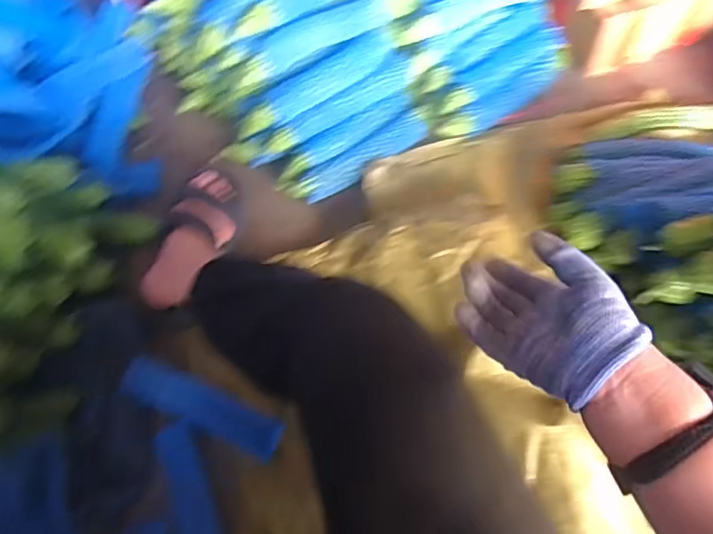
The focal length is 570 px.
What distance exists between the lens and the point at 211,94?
1.036m

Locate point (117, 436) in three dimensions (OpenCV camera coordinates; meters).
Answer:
(-0.322, 0.230, 0.774)

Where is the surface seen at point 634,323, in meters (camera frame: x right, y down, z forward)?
(0.191, 0.039, 0.382)

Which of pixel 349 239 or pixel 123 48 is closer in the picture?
pixel 349 239

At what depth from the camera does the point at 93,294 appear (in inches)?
32.76

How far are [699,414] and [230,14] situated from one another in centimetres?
85.8

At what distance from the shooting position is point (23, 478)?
0.670 m

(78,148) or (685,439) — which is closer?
(685,439)

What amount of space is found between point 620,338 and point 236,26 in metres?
0.783

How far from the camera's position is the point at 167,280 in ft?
2.660

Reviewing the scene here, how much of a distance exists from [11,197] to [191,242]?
0.774 ft

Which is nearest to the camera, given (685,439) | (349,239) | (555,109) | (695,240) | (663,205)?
(685,439)

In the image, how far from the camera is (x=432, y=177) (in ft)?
3.161

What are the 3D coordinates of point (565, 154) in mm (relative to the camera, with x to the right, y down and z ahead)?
(380, -203, 1016)

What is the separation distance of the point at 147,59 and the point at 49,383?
1.963 ft

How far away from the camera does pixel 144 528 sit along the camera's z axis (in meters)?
0.706

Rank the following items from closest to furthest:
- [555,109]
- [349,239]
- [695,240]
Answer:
1. [695,240]
2. [349,239]
3. [555,109]

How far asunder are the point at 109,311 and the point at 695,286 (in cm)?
78.3

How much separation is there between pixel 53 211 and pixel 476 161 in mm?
671

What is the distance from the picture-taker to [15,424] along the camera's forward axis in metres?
0.720

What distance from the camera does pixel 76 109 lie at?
1.002 m

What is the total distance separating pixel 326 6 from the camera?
986 mm

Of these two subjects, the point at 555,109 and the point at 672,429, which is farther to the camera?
the point at 555,109
